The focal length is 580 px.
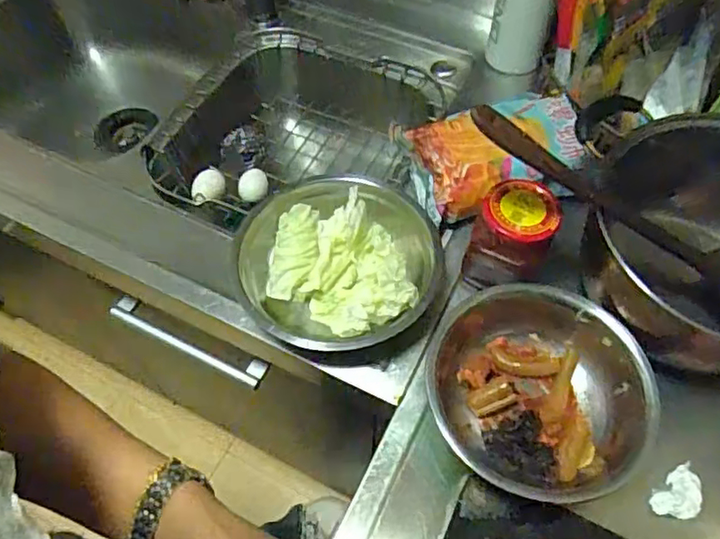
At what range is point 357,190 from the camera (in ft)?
1.957

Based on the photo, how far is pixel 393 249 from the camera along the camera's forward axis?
571 millimetres

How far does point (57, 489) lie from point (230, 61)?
2.371 feet

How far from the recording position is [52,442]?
34.5 centimetres

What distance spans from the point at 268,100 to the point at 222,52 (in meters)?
0.104

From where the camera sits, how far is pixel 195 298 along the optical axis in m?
0.601

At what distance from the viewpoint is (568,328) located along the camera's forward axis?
0.552m

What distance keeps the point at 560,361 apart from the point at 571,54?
14.43 inches

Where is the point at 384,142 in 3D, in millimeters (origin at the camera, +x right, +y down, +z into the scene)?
(35, -181, 830)

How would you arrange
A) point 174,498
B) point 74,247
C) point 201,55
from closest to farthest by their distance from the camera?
point 174,498 → point 74,247 → point 201,55

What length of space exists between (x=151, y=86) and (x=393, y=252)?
0.656 m

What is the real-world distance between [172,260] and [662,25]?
22.36 inches

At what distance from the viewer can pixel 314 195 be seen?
0.622 meters

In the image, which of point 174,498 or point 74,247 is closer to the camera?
point 174,498

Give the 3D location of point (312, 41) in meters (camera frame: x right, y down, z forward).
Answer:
(-0.069, -0.331, 0.837)

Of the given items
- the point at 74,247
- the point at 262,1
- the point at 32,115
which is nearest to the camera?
the point at 74,247

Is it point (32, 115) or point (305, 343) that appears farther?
point (32, 115)

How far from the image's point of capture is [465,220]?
642mm

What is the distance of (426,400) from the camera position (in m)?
0.541

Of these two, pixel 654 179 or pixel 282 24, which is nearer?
pixel 654 179

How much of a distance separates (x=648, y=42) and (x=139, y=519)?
0.635m

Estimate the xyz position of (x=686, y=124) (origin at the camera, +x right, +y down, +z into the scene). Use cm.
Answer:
(30.3, -13.5, 55.0)

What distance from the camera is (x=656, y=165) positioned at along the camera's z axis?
1.884 feet
